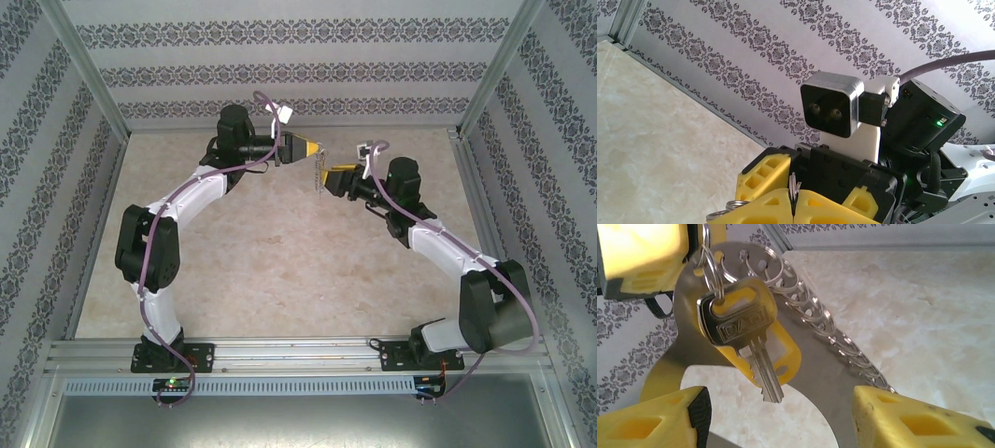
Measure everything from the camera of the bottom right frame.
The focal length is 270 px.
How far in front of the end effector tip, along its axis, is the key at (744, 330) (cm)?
1.7 cm more.

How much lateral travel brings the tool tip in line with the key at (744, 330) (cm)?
Estimate: 1.4 cm left.

